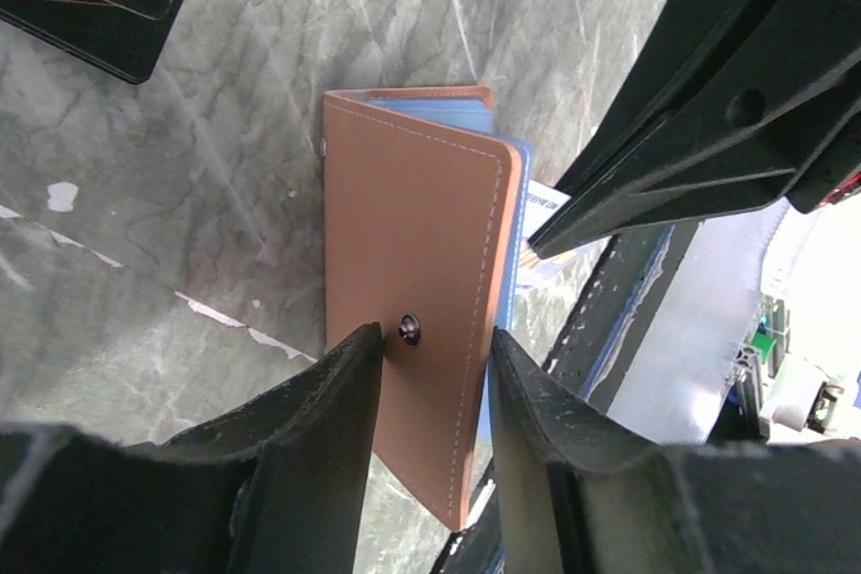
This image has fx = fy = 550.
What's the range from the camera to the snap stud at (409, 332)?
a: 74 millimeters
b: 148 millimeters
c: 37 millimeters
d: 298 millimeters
b
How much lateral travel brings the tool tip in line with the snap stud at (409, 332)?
Left: 7 millimeters
